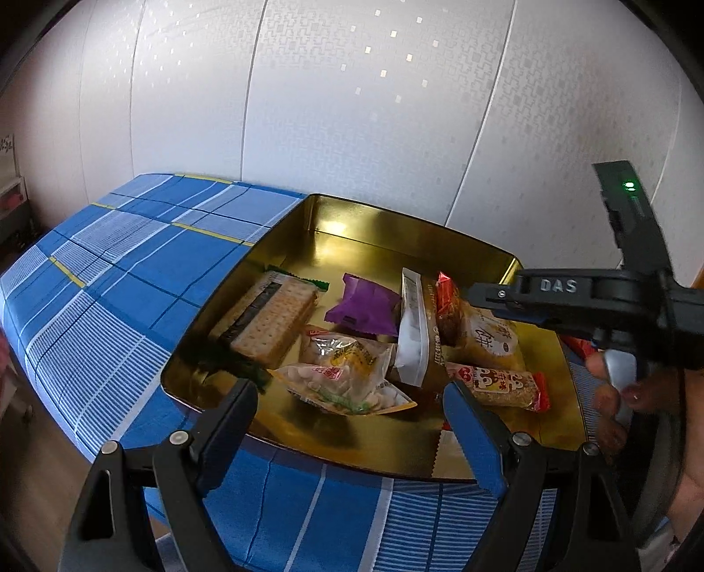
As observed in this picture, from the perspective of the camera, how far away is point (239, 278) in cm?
19.1

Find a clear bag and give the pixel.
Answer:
[348,374]

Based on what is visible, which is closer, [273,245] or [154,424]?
[154,424]

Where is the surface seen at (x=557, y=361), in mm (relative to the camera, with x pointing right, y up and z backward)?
(186, -48, -185)

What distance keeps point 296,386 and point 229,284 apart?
0.09 m

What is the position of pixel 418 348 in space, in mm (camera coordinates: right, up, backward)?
(47, -28, -178)

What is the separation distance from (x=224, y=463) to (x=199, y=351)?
10.4 centimetres

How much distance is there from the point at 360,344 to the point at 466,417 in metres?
0.09

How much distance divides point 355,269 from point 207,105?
452 millimetres

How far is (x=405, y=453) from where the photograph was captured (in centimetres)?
15.6

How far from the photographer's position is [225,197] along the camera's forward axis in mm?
381

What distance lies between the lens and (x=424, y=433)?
0.17 m

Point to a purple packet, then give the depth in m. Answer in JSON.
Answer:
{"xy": [365, 306], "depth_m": 0.205}

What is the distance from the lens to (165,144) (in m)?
0.42

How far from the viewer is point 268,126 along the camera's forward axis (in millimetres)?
378

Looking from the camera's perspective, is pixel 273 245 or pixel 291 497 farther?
pixel 273 245

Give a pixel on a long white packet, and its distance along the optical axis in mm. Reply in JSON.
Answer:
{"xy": [414, 335], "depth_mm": 191}

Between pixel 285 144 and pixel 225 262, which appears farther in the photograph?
pixel 285 144

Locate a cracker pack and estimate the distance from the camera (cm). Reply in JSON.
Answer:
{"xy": [273, 321], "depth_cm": 18.4}

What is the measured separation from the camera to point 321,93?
0.33m

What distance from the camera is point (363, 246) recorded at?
0.33 m

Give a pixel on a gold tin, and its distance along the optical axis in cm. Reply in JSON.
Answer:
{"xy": [396, 233], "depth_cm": 32.3}
